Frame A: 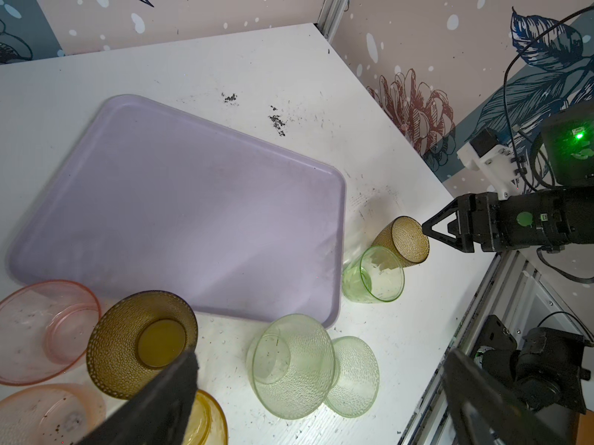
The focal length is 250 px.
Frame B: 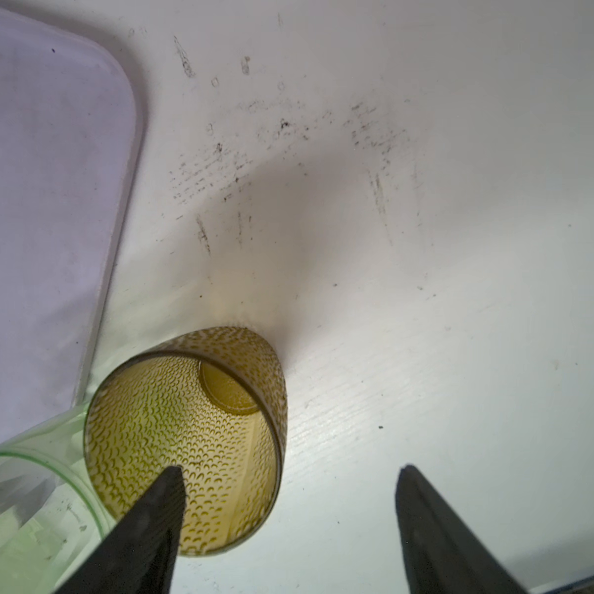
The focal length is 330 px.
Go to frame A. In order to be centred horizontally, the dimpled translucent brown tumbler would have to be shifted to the left.
